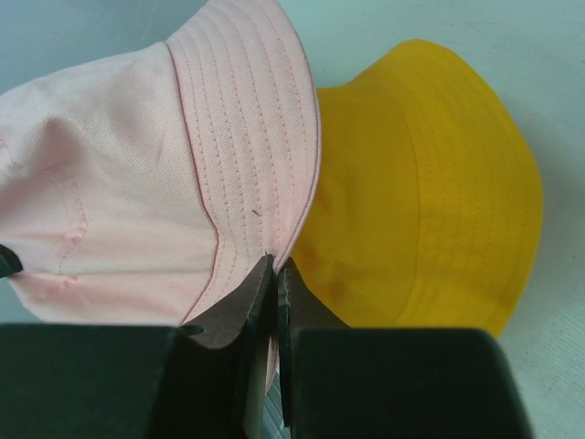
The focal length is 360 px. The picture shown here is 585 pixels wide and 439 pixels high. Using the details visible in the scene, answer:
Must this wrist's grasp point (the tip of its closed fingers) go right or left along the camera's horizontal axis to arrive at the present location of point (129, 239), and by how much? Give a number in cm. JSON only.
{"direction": "left", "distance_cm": 7.9}

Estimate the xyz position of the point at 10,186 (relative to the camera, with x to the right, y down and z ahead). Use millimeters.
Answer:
(-146, -20, 183)

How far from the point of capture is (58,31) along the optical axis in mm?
529

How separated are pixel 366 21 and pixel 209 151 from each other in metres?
0.326

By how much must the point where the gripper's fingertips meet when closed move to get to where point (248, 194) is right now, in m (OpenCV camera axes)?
(-0.013, -0.030, 0.005)

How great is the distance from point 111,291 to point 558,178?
30.5 centimetres

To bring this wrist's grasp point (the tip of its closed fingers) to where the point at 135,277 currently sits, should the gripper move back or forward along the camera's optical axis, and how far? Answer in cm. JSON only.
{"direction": "forward", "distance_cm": 3.9}

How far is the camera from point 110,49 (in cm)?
57.5

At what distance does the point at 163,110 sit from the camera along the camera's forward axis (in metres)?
0.168

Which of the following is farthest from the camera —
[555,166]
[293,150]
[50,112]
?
[555,166]

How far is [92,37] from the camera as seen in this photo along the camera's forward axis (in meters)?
0.554

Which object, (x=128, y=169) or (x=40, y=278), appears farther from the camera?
(x=40, y=278)

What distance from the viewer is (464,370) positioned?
0.100 feet

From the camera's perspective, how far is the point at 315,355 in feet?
0.103

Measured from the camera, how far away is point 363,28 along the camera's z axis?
0.397m

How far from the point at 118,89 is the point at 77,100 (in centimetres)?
2.0

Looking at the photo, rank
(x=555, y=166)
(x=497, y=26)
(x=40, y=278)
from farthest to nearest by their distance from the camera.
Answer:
(x=497, y=26), (x=555, y=166), (x=40, y=278)

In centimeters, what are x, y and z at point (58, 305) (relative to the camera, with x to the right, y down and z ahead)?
(-12.9, 4.5, 19.6)

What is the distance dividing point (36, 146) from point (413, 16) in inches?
13.51

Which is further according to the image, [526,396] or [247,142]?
[526,396]

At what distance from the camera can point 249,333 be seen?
0.072 meters

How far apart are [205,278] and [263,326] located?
105 mm

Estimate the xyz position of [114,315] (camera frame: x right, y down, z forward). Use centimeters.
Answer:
(-9.5, 4.8, 19.1)

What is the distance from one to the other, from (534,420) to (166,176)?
0.312 m

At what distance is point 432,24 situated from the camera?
1.089ft

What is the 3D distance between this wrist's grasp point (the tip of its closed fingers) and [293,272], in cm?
2.9

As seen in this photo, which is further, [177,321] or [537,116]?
[537,116]
